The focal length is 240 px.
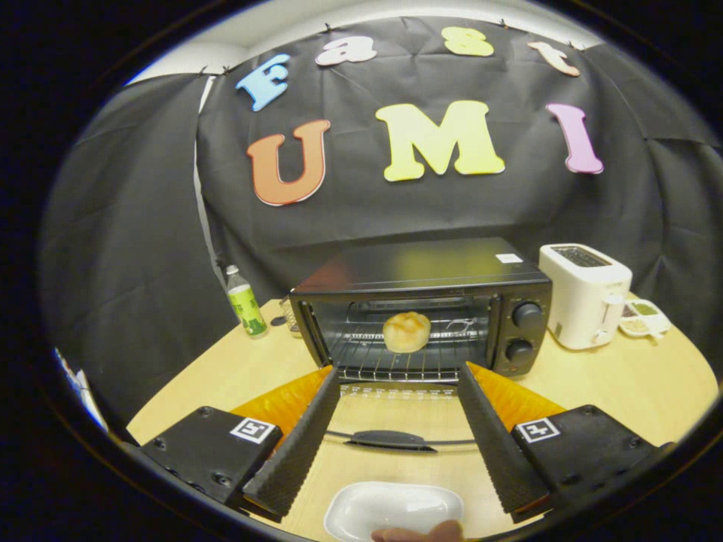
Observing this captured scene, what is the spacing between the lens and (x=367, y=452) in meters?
0.217

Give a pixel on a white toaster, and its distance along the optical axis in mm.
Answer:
(584,293), 244 mm

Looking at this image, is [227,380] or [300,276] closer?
[227,380]

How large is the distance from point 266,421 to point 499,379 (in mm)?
121

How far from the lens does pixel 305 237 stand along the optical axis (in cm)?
73.0

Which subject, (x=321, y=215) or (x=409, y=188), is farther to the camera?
(x=321, y=215)

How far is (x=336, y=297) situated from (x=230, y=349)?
392 millimetres

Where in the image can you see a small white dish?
(642, 315)

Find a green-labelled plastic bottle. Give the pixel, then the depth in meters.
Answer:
(245, 300), 0.509 meters

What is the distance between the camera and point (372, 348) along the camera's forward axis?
388mm

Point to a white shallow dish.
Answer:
[394, 508]

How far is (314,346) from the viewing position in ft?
1.113

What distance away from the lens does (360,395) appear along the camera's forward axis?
32.3 cm

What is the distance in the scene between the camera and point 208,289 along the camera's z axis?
76.3cm

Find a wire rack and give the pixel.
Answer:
(401, 360)

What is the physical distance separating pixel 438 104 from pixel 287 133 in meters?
0.497

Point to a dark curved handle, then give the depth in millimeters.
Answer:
(388,439), 233 millimeters

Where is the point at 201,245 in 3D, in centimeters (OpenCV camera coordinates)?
(-59.6, -10.9, 73.8)

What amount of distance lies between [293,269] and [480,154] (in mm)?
702

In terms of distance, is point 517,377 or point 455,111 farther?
point 455,111

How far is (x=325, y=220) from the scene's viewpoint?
704mm

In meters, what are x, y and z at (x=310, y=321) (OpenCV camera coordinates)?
(-0.073, 0.079, 0.329)

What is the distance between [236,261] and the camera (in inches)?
32.86
